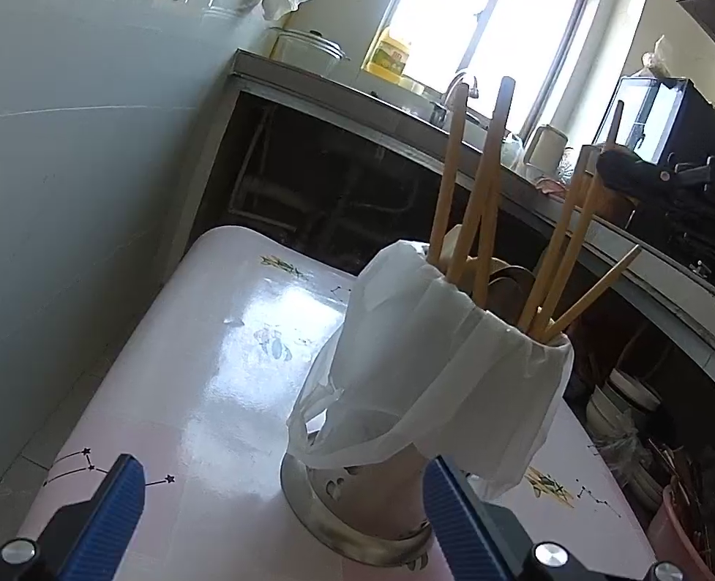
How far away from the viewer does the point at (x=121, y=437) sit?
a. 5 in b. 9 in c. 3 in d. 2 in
b.
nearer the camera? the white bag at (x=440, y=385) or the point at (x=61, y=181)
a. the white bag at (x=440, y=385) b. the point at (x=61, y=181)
a.
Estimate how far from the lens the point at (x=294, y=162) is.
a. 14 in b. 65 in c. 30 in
b.
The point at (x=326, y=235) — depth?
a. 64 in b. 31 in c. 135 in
a.
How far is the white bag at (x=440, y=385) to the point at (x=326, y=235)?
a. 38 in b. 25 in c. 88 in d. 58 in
d.
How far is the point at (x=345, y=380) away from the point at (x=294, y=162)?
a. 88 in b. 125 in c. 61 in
c.
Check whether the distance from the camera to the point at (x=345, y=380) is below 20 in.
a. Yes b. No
a.
